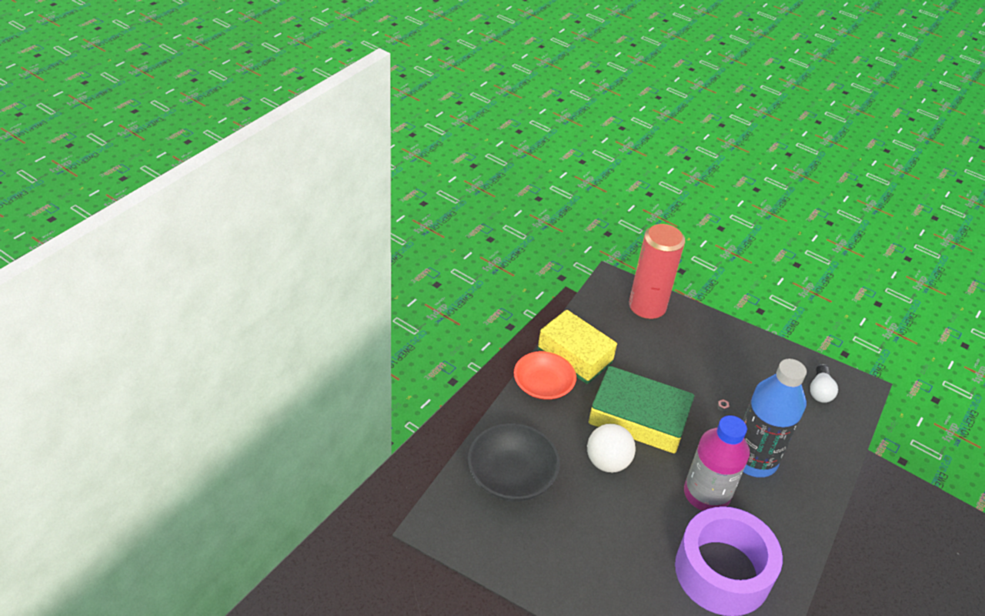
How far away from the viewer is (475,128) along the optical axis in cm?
298.8

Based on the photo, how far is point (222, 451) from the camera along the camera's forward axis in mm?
1513

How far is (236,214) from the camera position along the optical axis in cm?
127.8

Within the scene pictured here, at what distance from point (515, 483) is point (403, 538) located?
0.486 feet

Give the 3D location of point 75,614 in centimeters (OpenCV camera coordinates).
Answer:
(-58.9, 43.3, 139.8)

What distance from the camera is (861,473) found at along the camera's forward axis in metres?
1.218

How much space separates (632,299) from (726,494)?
0.336 metres

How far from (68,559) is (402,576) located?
0.535 metres

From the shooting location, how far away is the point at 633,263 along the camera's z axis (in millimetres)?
2604

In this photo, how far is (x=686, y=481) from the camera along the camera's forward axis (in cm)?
116.8

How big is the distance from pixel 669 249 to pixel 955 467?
4.227ft

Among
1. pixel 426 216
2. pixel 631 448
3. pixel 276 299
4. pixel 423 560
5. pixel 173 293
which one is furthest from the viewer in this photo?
pixel 426 216

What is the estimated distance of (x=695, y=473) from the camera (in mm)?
1137

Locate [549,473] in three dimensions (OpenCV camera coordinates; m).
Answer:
(0.066, 0.195, 1.162)

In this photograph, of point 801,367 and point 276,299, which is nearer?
point 801,367

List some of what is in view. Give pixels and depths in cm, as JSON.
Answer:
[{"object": "bulb", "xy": [823, 385], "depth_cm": 127.1}, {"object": "can", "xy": [656, 270], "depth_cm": 131.1}]

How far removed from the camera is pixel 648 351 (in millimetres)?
1335

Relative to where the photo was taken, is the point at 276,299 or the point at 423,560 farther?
the point at 276,299
